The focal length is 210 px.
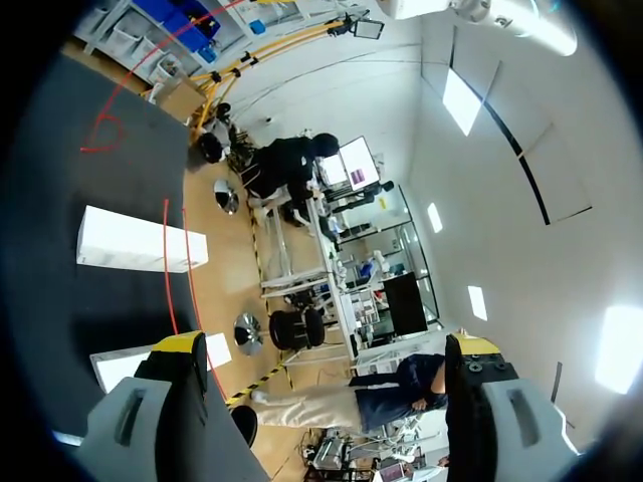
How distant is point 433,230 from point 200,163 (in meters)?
4.87

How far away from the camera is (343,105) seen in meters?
2.53

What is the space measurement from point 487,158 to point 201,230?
109.87 inches

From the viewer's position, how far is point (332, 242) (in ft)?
7.17

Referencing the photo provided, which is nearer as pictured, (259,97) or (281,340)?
(281,340)

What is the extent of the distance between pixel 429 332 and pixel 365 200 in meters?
3.52

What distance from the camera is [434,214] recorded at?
413.9cm

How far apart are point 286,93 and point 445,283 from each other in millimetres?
5100

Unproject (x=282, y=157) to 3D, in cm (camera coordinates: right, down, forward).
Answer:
(-33.4, -66.8, 148.0)

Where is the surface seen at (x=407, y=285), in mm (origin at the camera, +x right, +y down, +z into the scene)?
(795, 397, 1967)

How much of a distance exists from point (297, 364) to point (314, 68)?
10.224ft

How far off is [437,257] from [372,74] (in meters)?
4.39

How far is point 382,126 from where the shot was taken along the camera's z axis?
10.377 feet

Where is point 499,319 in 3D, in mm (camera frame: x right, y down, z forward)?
(2401, 1032, 2075)

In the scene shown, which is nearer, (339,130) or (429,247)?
(339,130)

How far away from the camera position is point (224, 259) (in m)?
1.65

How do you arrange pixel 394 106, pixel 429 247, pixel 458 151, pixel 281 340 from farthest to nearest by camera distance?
pixel 429 247 > pixel 394 106 > pixel 458 151 > pixel 281 340

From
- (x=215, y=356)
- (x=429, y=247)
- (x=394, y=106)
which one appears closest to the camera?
(x=215, y=356)

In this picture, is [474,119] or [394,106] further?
[394,106]

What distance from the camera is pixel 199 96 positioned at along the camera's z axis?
0.94 m

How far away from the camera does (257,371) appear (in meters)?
1.52

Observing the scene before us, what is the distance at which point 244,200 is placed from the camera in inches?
86.88

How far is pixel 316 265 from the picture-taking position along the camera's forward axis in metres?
4.01
